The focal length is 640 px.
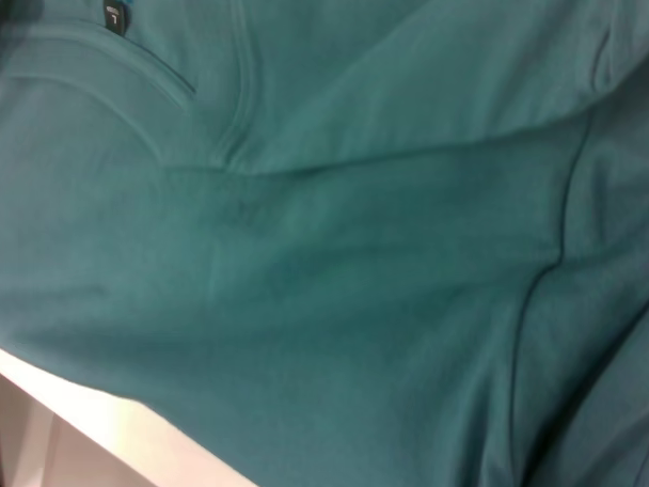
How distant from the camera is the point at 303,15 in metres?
0.28

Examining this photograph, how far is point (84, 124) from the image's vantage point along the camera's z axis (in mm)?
340

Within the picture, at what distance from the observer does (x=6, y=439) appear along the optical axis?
2.877ft

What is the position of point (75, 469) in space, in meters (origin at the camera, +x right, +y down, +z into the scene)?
(-0.310, 0.282, 0.811)

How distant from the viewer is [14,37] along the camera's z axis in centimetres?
36.9

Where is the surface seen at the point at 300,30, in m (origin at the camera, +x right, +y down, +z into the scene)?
(-0.010, -0.092, 0.283)

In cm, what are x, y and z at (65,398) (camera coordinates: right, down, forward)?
(-14.1, 8.5, 35.4)

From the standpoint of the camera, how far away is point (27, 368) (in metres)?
0.38

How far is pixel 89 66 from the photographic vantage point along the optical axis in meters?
0.34

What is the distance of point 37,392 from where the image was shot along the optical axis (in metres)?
0.37

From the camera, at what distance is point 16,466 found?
86.8cm

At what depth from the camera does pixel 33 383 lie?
37.0cm
